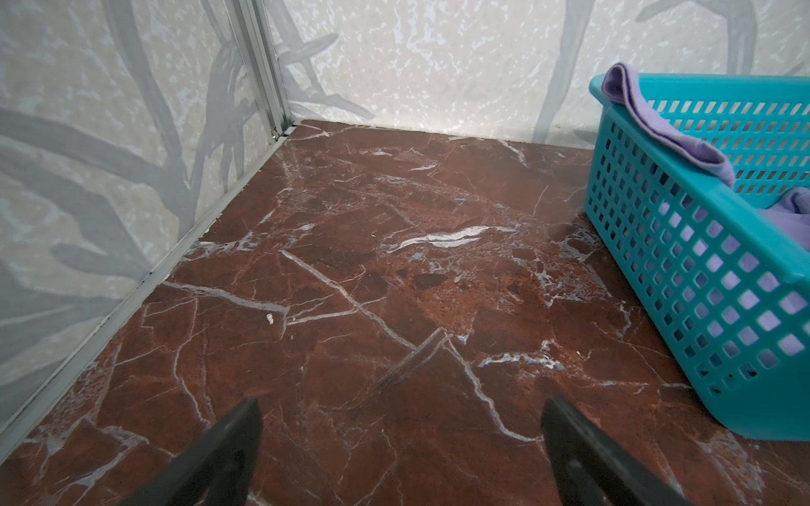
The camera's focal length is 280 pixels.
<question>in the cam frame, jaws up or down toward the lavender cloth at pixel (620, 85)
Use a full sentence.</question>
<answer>Judging by the wrist camera, the tool tip reaches alignment with the lavender cloth at pixel (620, 85) by moving up.</answer>
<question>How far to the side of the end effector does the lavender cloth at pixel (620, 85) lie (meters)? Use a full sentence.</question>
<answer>The lateral offset of the lavender cloth at pixel (620, 85) from the gripper fingertips is 0.147 m to the right.</answer>
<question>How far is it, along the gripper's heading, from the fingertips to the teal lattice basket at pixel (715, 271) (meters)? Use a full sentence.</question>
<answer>The axial distance from the jaws to the teal lattice basket at pixel (715, 271) is 0.069 m.</answer>
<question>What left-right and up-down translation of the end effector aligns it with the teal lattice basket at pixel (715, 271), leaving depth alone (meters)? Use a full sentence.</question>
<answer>Aiming the tool tip at the teal lattice basket at pixel (715, 271) without moving forward requires 0.170 m to the right and 0.011 m up.</answer>
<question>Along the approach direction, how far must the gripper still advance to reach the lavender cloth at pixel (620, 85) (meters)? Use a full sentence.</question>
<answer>The approach-axis offset between the TCP and the lavender cloth at pixel (620, 85) is 0.152 m.</answer>
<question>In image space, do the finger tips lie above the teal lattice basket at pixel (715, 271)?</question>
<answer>No.</answer>
